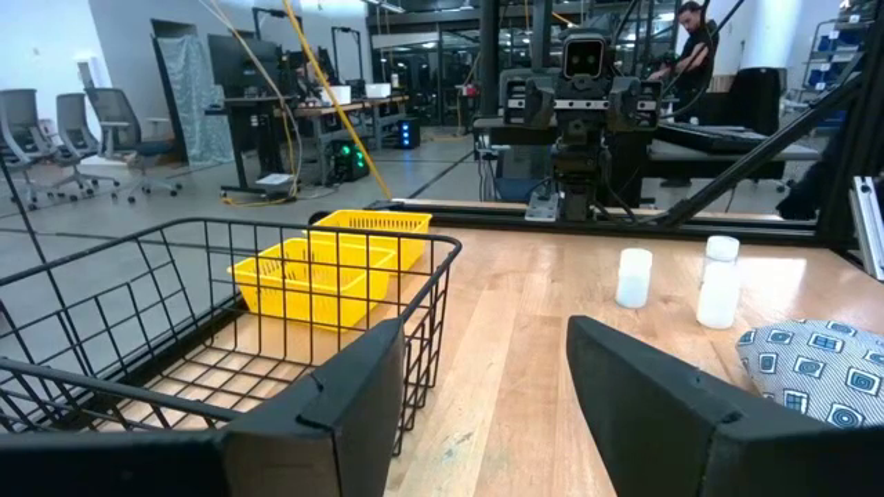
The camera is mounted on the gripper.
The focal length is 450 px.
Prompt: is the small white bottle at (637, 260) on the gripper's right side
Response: Yes

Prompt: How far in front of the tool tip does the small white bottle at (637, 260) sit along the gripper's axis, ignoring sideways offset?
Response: About 370 mm.

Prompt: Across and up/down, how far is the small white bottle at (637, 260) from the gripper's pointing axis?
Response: 203 mm to the right and 123 mm down.

